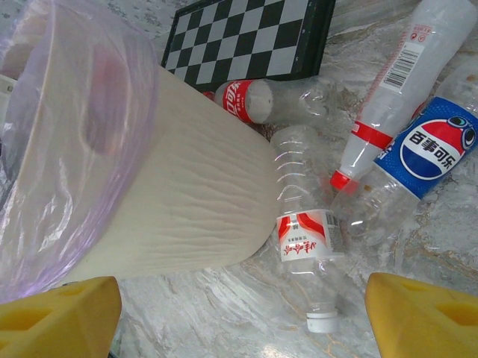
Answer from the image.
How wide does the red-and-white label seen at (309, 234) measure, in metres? 0.046 m
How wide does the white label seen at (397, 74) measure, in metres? 0.019 m
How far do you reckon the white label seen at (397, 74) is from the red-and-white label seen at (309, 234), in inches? 7.0 in
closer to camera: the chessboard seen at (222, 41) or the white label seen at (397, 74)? the white label
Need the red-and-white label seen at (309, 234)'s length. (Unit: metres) 0.065 m
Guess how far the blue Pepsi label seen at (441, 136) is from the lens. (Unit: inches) 9.7 in
